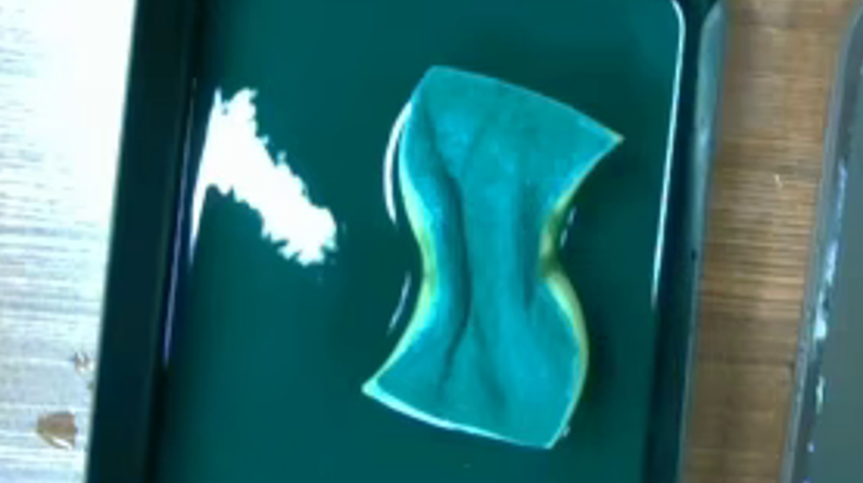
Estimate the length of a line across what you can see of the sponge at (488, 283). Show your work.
Physical size: about 11.2 cm
Opposite edges: (468, 432), (515, 89)
Apparent size = sqrt((515 - 468)^2 + (432 - 89)^2) = 346 px
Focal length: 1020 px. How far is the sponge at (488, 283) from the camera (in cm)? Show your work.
Distance = focal length * physical size / apparent size = 1020 * 11.2 / 346 = 33.0 cm
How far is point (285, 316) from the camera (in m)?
0.355
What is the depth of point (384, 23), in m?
0.356
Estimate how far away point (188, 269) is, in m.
0.356
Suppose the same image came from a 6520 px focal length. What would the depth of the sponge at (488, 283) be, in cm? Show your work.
Distance = focal length * physical size / apparent size = 6520 * 11.2 / 346 = 211.1 cm
